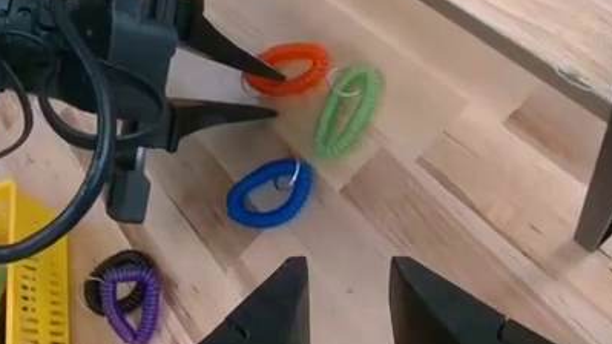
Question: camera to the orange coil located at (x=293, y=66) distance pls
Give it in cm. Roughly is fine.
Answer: 35 cm

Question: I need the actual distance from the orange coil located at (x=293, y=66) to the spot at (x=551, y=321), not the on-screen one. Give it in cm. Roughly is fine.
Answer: 22 cm

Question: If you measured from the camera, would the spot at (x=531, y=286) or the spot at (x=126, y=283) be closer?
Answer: the spot at (x=531, y=286)

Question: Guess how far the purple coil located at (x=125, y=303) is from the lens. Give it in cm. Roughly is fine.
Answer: 33 cm

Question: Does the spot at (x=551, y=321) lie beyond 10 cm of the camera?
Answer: yes

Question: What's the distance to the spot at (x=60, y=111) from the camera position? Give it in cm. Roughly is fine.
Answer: 44 cm

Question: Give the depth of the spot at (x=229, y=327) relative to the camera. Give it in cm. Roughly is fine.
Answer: 7 cm

